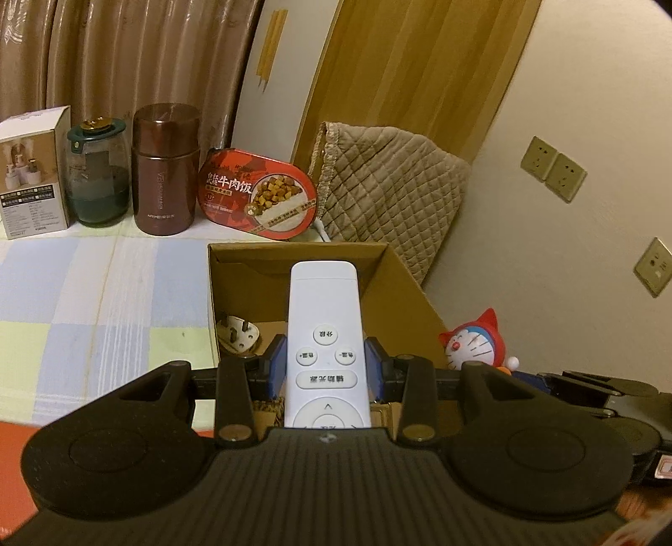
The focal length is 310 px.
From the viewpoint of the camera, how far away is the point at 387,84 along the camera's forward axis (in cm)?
54.6

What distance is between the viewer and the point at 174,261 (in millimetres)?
432

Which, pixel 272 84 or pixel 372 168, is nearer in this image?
pixel 372 168

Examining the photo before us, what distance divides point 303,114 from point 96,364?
539 millimetres

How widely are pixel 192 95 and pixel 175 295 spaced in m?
1.096

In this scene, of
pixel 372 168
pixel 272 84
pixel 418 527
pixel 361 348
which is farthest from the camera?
pixel 272 84

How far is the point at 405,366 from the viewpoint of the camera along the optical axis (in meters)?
0.104

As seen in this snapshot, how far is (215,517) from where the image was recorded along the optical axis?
0.119 ft

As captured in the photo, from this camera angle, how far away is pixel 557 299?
0.585m

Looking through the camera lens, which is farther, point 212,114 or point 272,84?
point 212,114

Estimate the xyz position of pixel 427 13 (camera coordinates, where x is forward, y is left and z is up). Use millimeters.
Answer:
(447, -197, 504)

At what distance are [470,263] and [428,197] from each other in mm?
251

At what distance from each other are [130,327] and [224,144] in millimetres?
1156

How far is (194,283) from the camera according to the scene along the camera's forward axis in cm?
41.2

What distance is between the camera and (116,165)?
39.4cm

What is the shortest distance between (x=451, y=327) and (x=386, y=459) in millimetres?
927

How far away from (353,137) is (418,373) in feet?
1.769

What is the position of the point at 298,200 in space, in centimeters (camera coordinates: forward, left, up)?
(50.0, 4.8, 10.7)

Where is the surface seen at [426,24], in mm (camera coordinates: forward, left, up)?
(466, -197, 486)

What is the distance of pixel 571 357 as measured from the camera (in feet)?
1.774

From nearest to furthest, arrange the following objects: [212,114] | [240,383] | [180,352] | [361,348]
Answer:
[240,383], [361,348], [180,352], [212,114]

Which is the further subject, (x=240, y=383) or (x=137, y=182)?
(x=137, y=182)

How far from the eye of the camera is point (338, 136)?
541 millimetres
